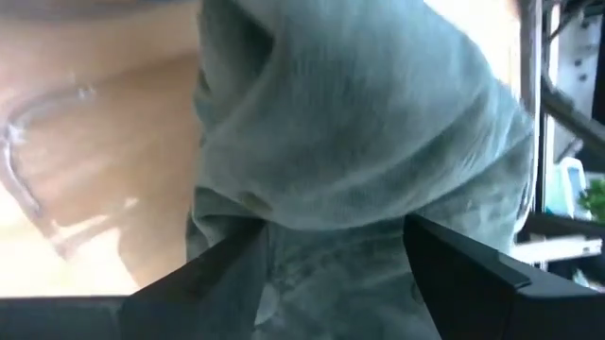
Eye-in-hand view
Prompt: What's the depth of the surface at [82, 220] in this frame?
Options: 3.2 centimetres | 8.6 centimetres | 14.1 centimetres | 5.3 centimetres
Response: 14.1 centimetres

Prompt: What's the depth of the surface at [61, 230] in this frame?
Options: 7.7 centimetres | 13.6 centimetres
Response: 13.6 centimetres

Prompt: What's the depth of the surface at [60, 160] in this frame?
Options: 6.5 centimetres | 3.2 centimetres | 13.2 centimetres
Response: 13.2 centimetres

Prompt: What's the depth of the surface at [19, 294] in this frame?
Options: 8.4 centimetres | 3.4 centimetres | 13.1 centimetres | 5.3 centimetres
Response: 13.1 centimetres

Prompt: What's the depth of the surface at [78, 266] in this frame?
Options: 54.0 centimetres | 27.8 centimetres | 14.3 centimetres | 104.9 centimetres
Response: 14.3 centimetres

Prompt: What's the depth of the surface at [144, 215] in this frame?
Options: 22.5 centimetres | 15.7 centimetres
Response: 15.7 centimetres

